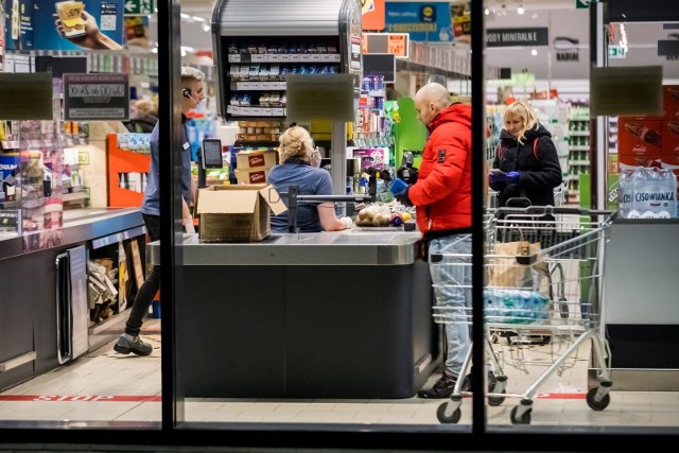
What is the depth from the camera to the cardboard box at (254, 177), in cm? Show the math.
Edges: (235, 174), (268, 174)
Physical size across the line of sight: about 22.4 cm
Size in pixels = 268 - 235 = 33 px
Focal length: about 2060 px
Distance = focal length * physical size / size in pixels = 2060 * 22.4 / 33 = 1398.3 cm
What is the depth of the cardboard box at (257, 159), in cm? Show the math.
Edges: (236, 160), (278, 159)
Physical size across the line of sight: about 28.2 cm
Size in pixels = sqrt((278 - 236)^2 + (160 - 159)^2) = 42 px
Distance = focal length * physical size / size in pixels = 2060 * 28.2 / 42 = 1383.1 cm
